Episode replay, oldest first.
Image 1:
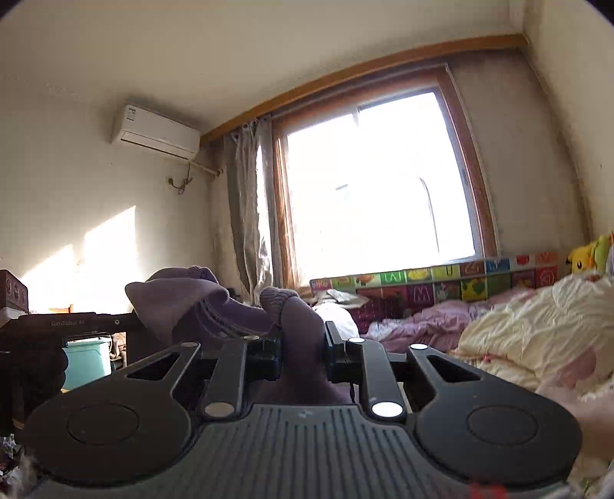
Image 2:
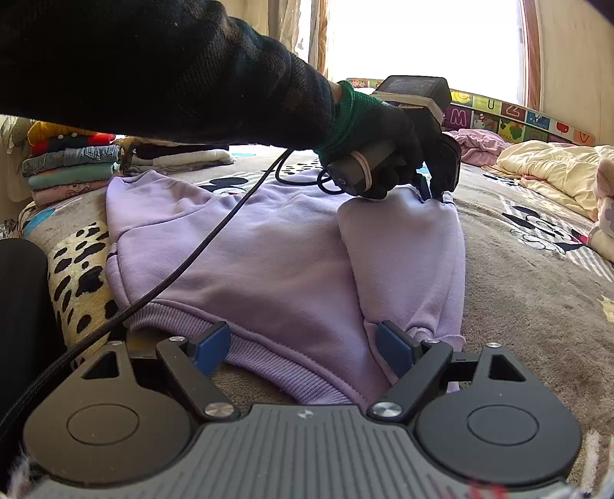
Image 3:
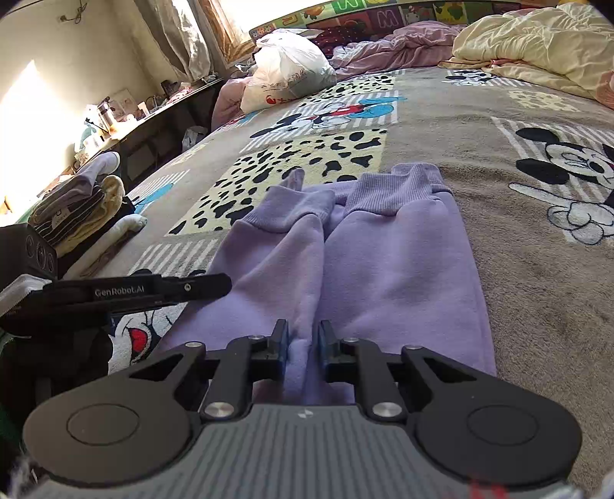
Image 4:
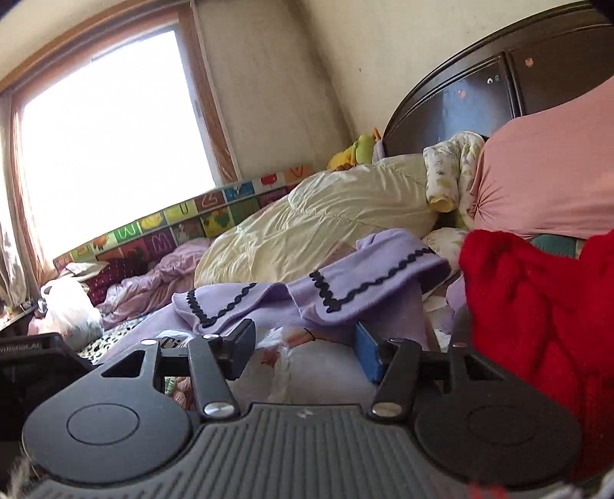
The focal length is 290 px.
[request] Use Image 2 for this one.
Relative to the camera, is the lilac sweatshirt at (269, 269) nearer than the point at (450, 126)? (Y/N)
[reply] Y
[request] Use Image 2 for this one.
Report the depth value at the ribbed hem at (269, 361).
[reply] The ribbed hem at (269, 361) sits 0.5ft from the camera.
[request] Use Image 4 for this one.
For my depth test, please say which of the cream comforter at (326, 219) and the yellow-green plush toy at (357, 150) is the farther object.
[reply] Between the yellow-green plush toy at (357, 150) and the cream comforter at (326, 219), the one that lies farther from the camera is the yellow-green plush toy.
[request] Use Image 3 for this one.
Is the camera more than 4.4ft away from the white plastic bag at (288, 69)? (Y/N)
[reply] N
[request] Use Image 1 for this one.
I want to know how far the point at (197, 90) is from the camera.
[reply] The estimated depth of the point at (197, 90) from the camera is 6.2ft.
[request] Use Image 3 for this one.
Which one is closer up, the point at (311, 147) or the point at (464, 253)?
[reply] Of the point at (311, 147) and the point at (464, 253), nearest the camera position is the point at (464, 253).
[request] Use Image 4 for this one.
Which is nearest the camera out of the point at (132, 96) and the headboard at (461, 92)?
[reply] Checking the point at (132, 96) against the headboard at (461, 92), the one with less depth is the headboard at (461, 92).
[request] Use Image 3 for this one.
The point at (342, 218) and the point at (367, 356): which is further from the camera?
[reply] In terms of distance to the camera, between the point at (342, 218) and the point at (367, 356) the larger belongs to the point at (342, 218).
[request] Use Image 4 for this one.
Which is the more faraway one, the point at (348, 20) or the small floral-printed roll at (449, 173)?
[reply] Of the point at (348, 20) and the small floral-printed roll at (449, 173), the camera is farther from the point at (348, 20).
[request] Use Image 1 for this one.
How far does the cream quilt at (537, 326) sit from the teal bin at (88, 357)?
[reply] The Euclidean distance from the teal bin at (88, 357) to the cream quilt at (537, 326) measures 6.1ft.
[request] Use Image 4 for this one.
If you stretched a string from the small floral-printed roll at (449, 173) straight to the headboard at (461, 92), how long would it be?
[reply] The Euclidean distance from the small floral-printed roll at (449, 173) to the headboard at (461, 92) measures 1.0ft.
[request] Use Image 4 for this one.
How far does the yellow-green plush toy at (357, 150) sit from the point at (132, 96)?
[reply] Straight-line distance, the point at (132, 96) to the yellow-green plush toy at (357, 150): 4.6ft.
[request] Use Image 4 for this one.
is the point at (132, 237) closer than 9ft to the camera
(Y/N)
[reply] Y
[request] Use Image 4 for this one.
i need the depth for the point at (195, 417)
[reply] In camera coordinates, the point at (195, 417) has a depth of 0.2ft.
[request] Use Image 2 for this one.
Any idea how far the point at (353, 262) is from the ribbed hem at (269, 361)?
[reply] Going straight from the point at (353, 262) to the ribbed hem at (269, 361) covers 0.3ft.
